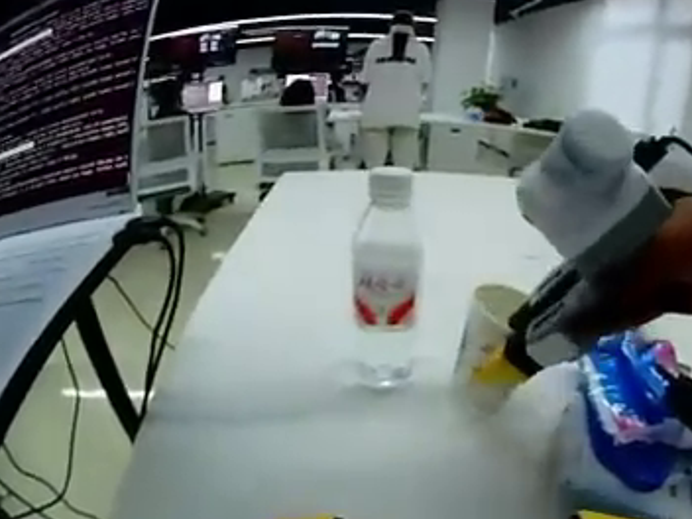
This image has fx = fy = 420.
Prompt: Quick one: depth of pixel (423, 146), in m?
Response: 3.172 metres.

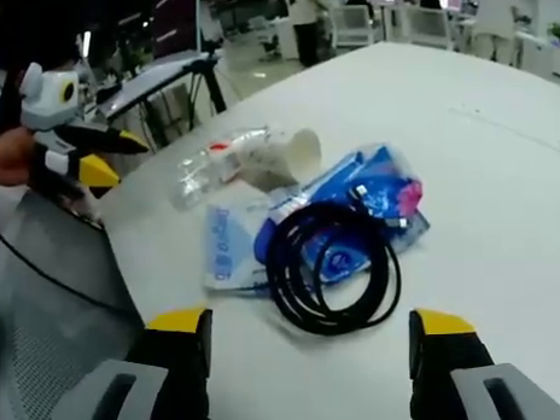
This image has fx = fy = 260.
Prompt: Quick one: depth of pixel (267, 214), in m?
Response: 0.287 metres.

